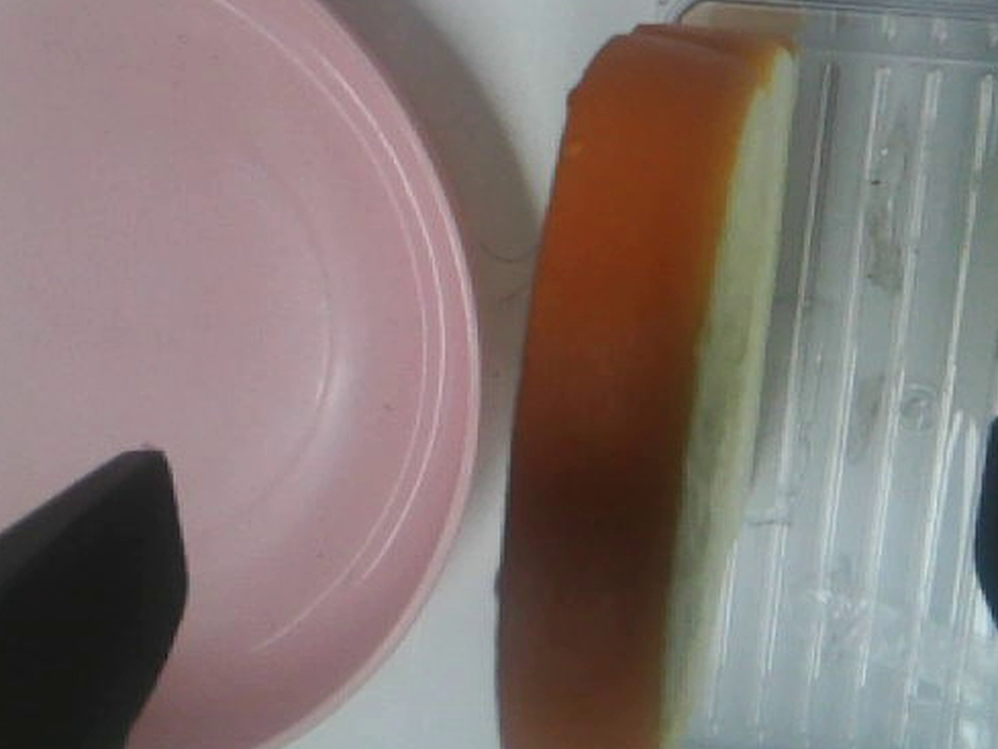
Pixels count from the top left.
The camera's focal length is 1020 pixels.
Q1. Hey, is the hand aimed at the pink round plate at (182, 235) to within about 4.4 centimetres? Return a boolean.
A1. false

